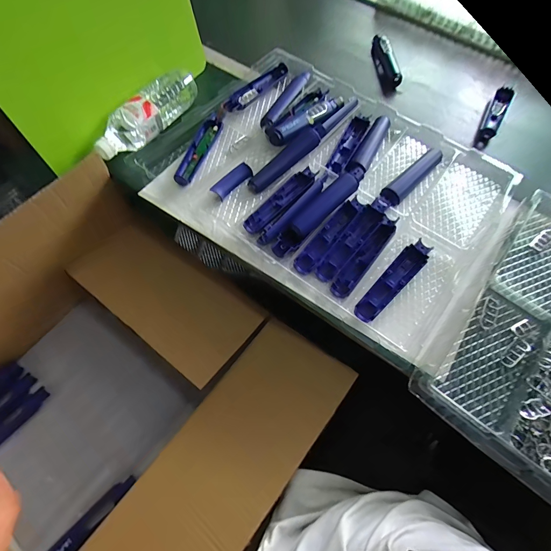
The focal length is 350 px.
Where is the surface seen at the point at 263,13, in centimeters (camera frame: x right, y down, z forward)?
(-3.9, -88.8, 117.1)

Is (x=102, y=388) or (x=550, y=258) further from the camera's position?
(x=102, y=388)

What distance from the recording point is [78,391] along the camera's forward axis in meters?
0.644

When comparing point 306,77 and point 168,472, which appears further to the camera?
point 306,77

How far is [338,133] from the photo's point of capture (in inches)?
25.79

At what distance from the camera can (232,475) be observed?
515 mm

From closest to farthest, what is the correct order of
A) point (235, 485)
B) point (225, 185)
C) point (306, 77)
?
point (235, 485) < point (225, 185) < point (306, 77)

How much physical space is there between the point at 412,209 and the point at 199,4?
1208mm

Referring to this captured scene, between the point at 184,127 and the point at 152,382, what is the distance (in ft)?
1.607

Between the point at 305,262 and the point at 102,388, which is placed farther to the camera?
the point at 102,388

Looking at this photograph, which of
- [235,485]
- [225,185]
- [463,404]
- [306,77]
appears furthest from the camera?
[306,77]

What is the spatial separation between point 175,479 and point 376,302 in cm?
39.5

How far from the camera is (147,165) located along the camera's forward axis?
0.618m

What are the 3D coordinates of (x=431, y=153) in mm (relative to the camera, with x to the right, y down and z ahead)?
(284, -223, 630)

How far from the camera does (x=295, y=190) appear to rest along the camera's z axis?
1.912 ft

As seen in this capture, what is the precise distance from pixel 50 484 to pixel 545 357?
800 millimetres

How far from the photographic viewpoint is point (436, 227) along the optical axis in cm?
56.2

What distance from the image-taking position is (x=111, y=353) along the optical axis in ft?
2.191

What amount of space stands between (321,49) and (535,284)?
3.019ft

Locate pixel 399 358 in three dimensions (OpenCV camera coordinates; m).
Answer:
(0.167, 0.112, 0.466)

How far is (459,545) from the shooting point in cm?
37.9

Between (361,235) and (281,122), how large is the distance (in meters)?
0.268

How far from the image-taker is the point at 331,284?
0.514 meters
